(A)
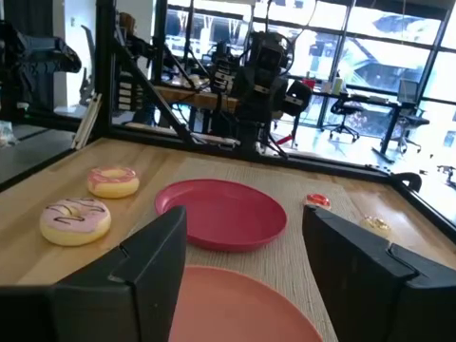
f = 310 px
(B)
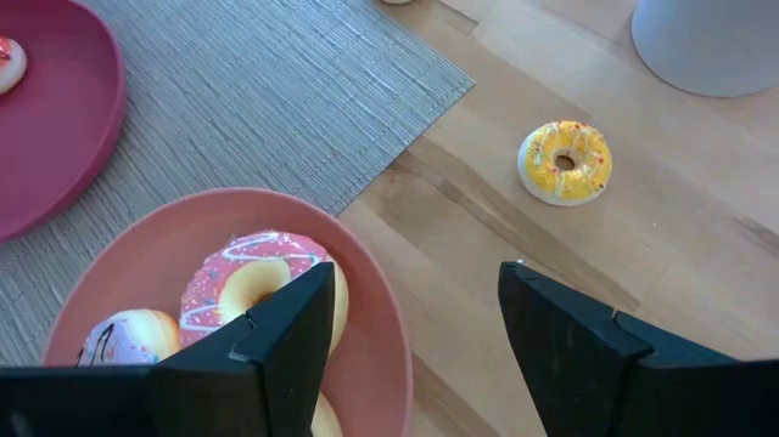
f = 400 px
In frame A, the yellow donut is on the left.
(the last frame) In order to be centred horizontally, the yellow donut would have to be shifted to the left.
